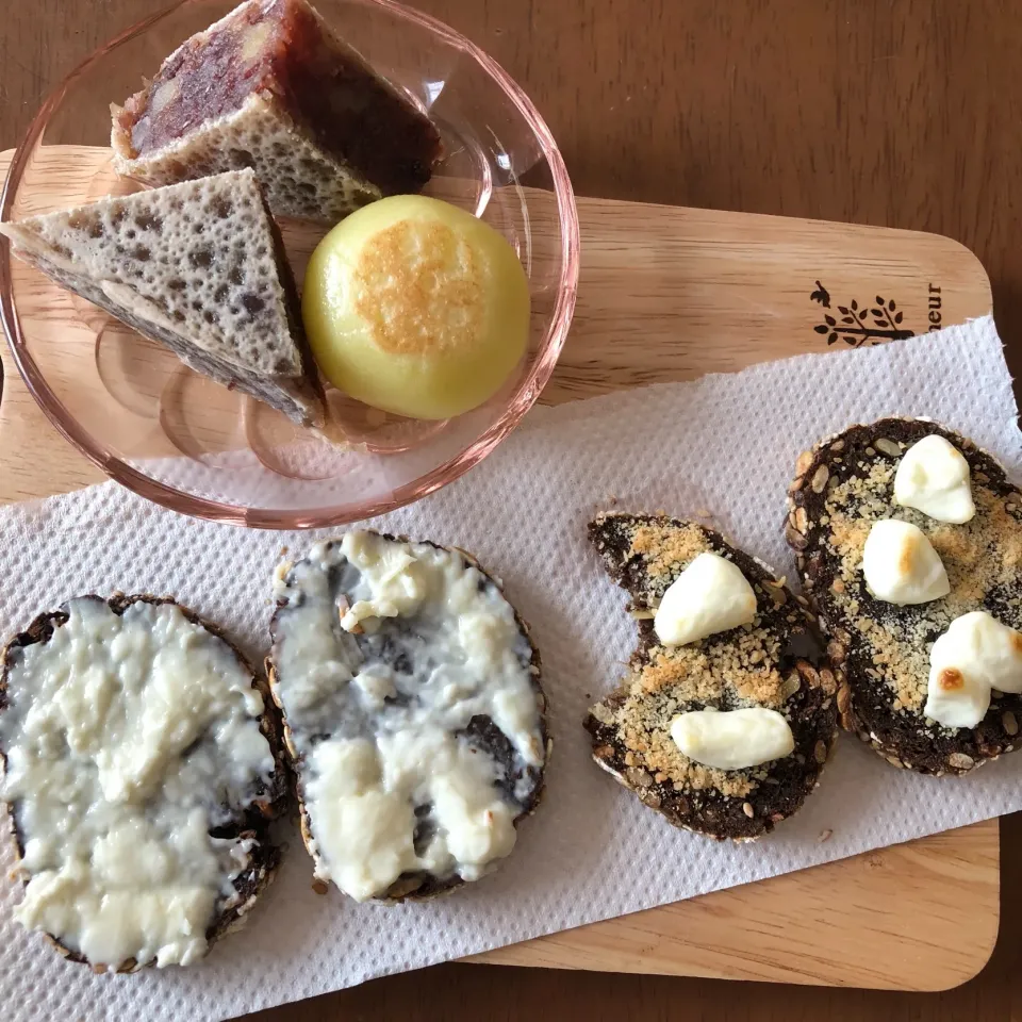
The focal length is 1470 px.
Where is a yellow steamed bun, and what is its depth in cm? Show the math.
Position in the image: (416, 308)
Edge pixels: (314, 252), (516, 363)
Apparent size = √((516 − 314)² + (363 − 252)²) = 230 px
True size ≈ 4.8 cm
Distance from the camera = focal length × true size / apparent size = 1470 × 4.8 / 230 = 30.7 cm
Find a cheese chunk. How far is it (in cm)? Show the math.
Position in the image: (732, 737)
Edge pixels: (671, 736), (794, 739)
Apparent size = √((794 − 671)² + (739 − 736)²) = 123 px
True size ≈ 2.8 cm
Distance from the camera = focal length × true size / apparent size = 1470 × 2.8 / 123 = 33.5 cm
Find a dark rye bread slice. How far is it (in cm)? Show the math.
Position in the image: (474, 735)
Edge pixels: (333, 540), (464, 882)
Apparent size = √((464 − 333)² + (882 − 540)²) = 366 px
True size ≈ 8.3 cm
Distance from the camera = focal length × true size / apparent size = 1470 × 8.3 / 366 = 33.3 cm
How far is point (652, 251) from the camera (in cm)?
36.1
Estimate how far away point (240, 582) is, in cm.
34.4
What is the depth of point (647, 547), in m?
0.343
